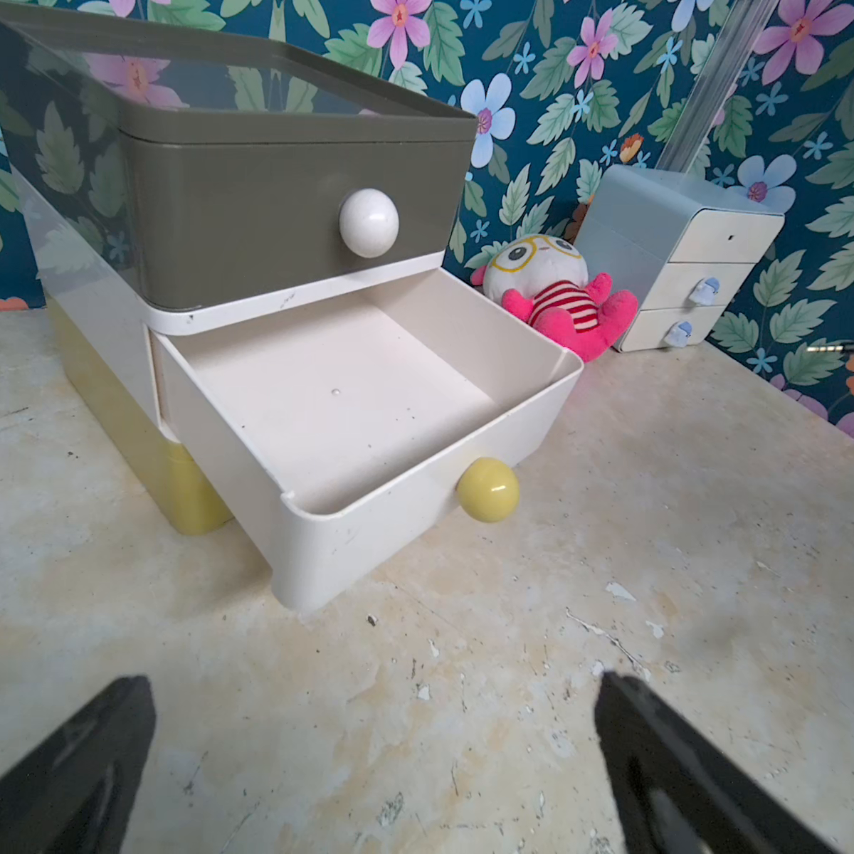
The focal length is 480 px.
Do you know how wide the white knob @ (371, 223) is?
Around 3 centimeters, I'd say.

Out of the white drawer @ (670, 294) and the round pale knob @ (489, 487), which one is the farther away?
I'd go with the white drawer.

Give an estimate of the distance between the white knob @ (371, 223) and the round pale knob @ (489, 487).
Around 13 centimeters.

